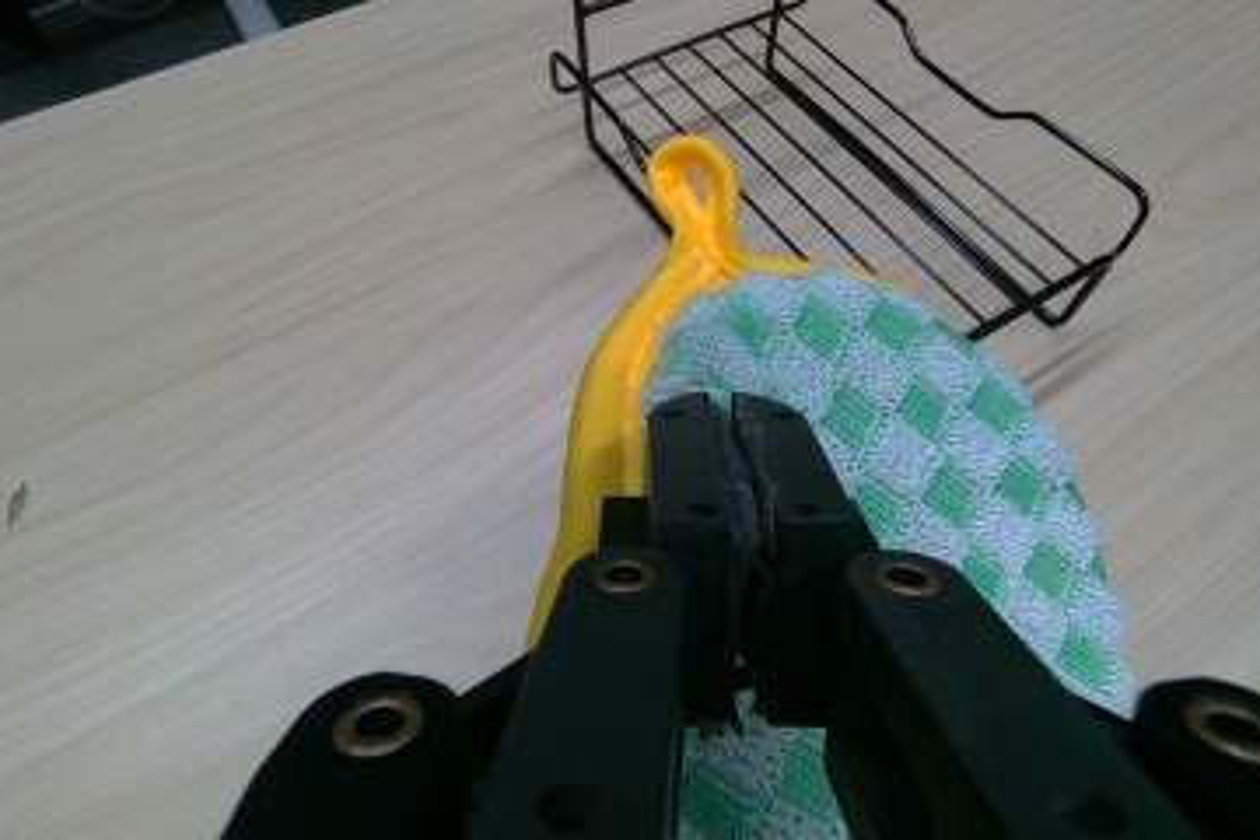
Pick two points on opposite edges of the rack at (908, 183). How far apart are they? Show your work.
Actual size ≈ 28.5 cm
Edge pixels: (580, 40), (1128, 243)
Size in pixels = √((1128 − 580)² + (243 − 40)²) = 584 px
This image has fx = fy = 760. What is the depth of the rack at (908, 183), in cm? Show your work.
Depth = focal length × actual size / size in pixels = 760 × 28.5 / 584 = 37.1 cm
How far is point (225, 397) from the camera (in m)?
0.286
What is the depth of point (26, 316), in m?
0.305
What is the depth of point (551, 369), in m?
0.295
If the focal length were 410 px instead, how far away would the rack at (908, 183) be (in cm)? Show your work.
Depth = focal length × actual size / size in pixels = 410 × 28.5 / 584 = 20.0 cm
